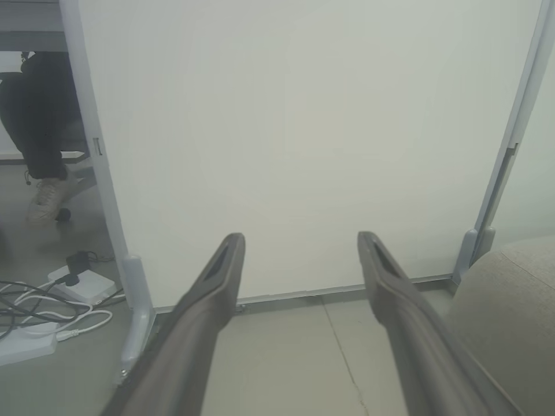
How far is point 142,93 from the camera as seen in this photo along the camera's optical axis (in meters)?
0.558

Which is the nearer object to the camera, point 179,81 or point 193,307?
point 193,307

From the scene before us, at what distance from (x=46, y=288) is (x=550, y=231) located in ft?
5.566

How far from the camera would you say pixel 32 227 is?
4.557ft

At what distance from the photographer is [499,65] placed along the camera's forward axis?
0.632 metres

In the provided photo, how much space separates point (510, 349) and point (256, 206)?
0.585 meters

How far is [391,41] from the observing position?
0.581m

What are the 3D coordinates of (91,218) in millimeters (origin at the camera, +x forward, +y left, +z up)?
(1498, 931, -53)

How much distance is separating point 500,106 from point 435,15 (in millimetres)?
302

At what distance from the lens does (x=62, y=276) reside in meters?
0.973

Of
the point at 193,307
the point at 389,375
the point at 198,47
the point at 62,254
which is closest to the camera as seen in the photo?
the point at 193,307

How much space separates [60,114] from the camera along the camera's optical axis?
1233mm

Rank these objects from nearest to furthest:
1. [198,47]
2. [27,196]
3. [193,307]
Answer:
[193,307] < [198,47] < [27,196]

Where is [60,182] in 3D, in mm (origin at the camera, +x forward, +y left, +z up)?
(1361, 981, 116)

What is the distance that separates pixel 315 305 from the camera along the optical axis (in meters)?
0.866

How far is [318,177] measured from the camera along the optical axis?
67.7 centimetres

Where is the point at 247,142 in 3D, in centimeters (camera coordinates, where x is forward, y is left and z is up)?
(62.1, 6.3, 14.0)

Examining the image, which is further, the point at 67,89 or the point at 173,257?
the point at 67,89

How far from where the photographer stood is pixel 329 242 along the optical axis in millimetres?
758

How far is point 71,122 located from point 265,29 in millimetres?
1101

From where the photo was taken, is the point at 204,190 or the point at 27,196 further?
the point at 27,196

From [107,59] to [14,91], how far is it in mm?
876

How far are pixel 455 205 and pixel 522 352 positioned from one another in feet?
1.475
